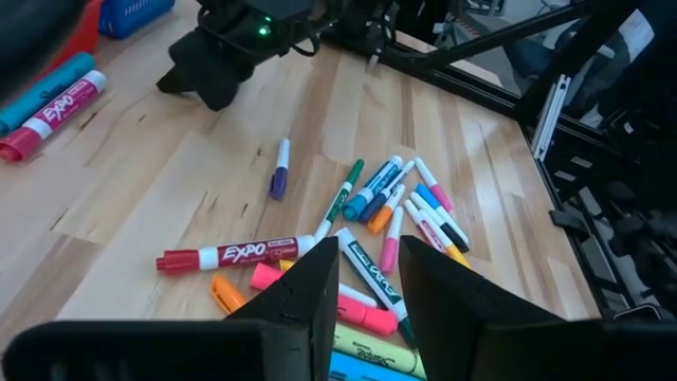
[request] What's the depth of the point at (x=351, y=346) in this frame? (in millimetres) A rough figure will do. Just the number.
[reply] 252
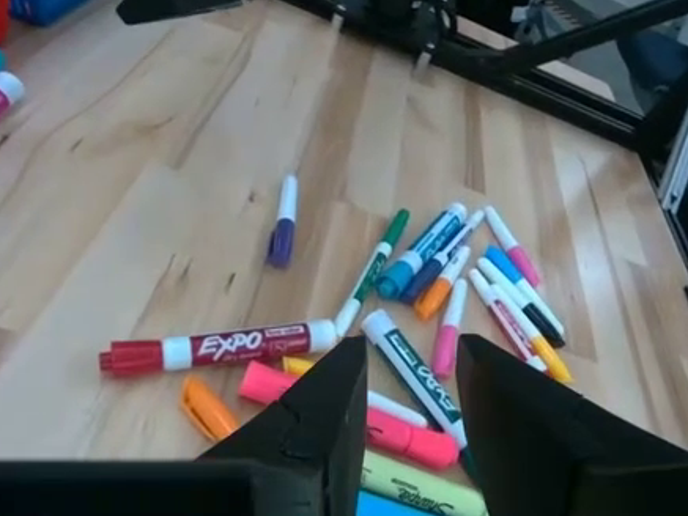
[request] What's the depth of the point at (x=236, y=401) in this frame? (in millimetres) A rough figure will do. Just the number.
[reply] 266
